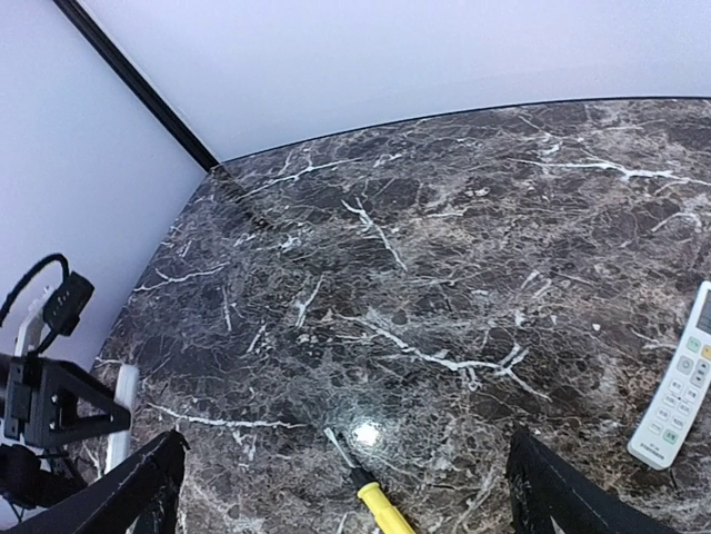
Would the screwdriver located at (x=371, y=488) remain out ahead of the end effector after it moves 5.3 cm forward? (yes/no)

Yes

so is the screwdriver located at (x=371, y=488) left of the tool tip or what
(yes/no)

No

